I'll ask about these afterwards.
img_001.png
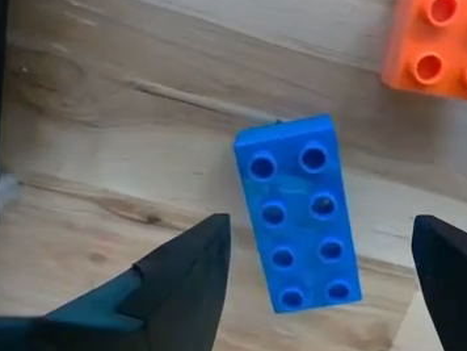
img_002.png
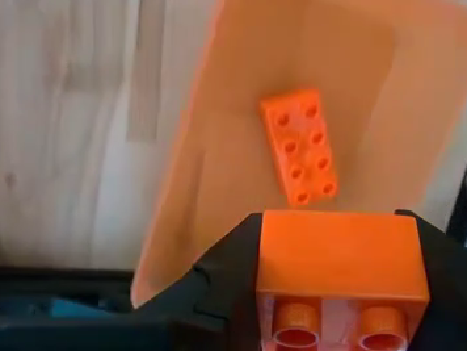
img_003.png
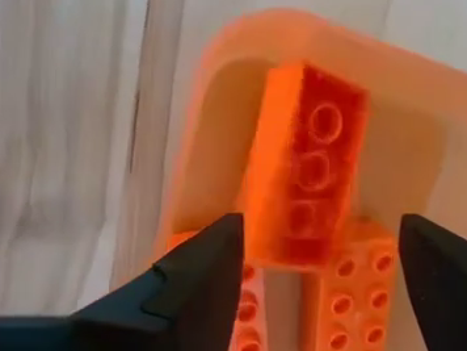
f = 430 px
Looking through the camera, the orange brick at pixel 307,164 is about one hundred twenty-four millimetres away.
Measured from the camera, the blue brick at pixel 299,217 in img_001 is one hundred thirty-seven millimetres away.
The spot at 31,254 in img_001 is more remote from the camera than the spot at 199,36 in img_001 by forty-one millimetres.
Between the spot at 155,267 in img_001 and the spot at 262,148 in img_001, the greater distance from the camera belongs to the spot at 262,148 in img_001.
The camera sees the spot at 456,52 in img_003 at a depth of one hundred seventy-one millimetres.
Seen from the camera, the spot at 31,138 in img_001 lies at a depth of one hundred sixty-nine millimetres.
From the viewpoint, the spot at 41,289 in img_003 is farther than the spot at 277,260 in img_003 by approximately forty-three millimetres.
